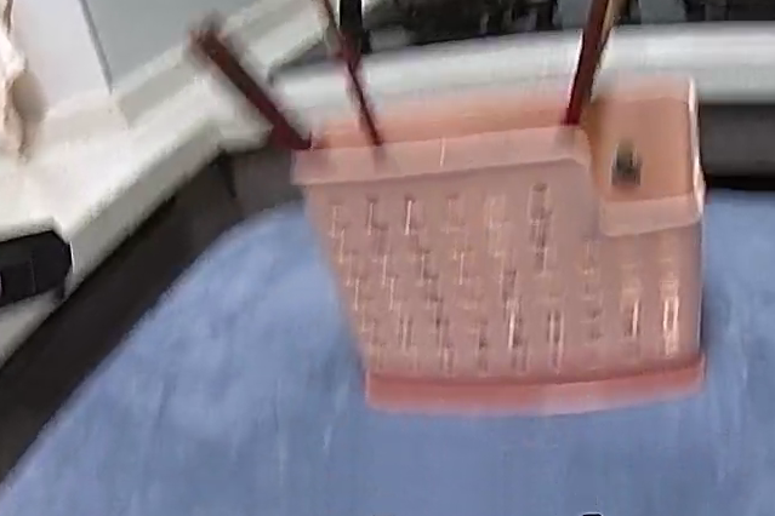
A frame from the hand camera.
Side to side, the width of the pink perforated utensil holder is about 176 mm.
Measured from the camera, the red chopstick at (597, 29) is 318 mm away.
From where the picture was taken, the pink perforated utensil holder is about 340 mm away.
